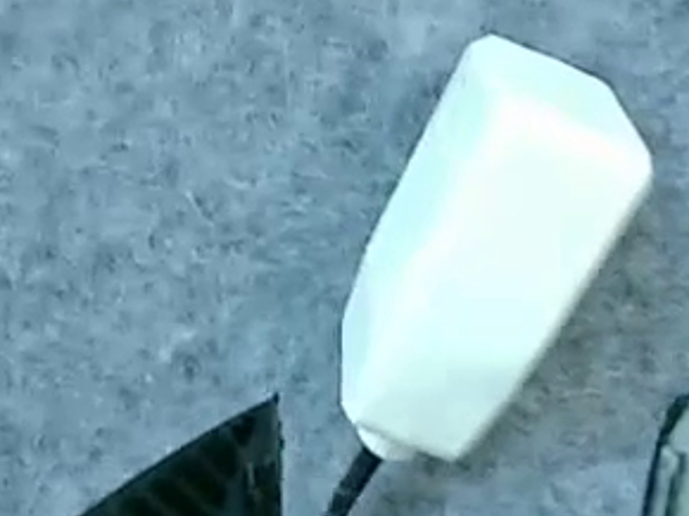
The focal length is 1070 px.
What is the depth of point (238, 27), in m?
0.156
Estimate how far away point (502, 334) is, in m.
0.132
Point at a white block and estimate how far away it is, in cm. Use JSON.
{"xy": [497, 243], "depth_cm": 12.8}
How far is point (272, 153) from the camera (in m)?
0.161
